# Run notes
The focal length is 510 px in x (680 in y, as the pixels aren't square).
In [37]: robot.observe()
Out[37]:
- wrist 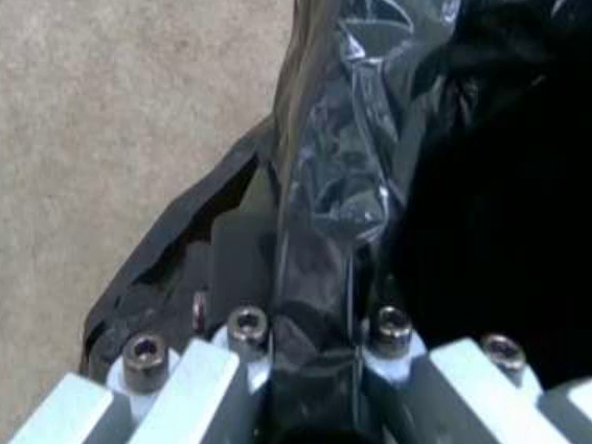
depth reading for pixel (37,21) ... 0.543 m
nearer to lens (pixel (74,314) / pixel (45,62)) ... Pixel (74,314)
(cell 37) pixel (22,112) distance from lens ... 0.497 m
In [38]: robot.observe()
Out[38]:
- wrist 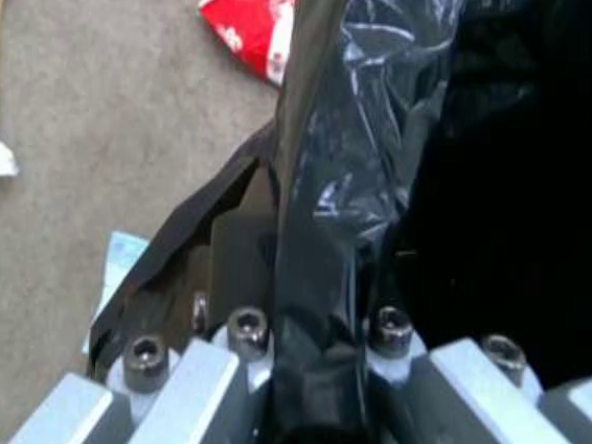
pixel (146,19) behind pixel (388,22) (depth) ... 0.366 m
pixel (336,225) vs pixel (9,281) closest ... Pixel (336,225)
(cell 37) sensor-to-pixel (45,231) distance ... 0.458 m
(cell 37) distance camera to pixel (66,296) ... 0.441 m
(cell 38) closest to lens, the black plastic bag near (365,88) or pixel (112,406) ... Pixel (112,406)
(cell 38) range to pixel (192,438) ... 0.073 m
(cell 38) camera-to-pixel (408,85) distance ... 0.107 m
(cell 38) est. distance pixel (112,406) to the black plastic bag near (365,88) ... 0.066 m
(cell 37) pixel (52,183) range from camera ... 0.477 m
